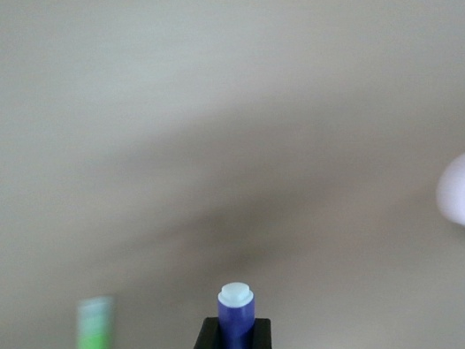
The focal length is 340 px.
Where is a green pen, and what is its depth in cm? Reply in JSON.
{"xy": [94, 310], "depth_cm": 32.6}
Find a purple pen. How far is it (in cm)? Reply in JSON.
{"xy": [235, 298], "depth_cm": 14.5}
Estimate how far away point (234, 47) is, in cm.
27.5
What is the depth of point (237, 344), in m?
0.149
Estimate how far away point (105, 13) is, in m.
0.254
